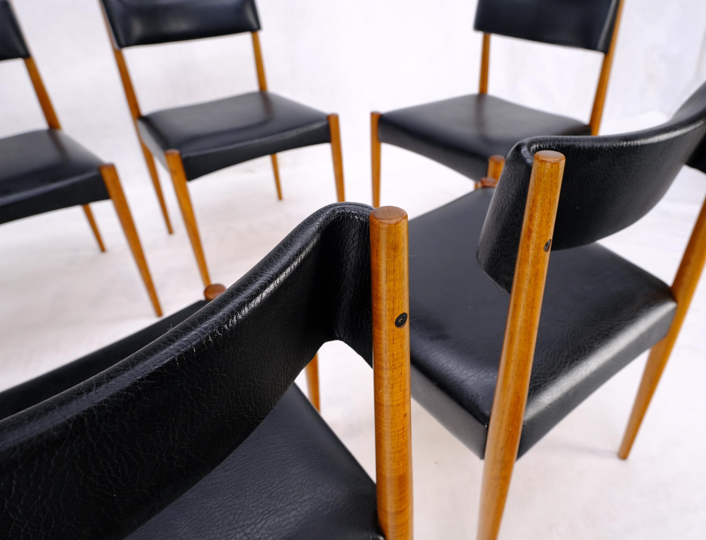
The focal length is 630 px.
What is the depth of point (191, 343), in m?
0.57
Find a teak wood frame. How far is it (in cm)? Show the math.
Pixel: (109, 185)
Edge pixels: (25, 58), (160, 314)
Apparent span = √((160 − 25)² + (314 − 58)²) = 289 px
True span ≈ 68.0 cm
Distance = focal length × true span / apparent span = 630 × 68.0 / 289 = 148.2 cm
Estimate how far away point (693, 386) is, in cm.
133.5
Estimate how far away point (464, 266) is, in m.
1.06
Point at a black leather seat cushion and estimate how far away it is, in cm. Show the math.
Pixel: (477, 317)
Edge pixels: (411, 317), (666, 332)
Apparent span = √((666 − 411)² + (332 − 317)²) = 255 px
True span ≈ 38.8 cm
Distance = focal length × true span / apparent span = 630 × 38.8 / 255 = 95.9 cm
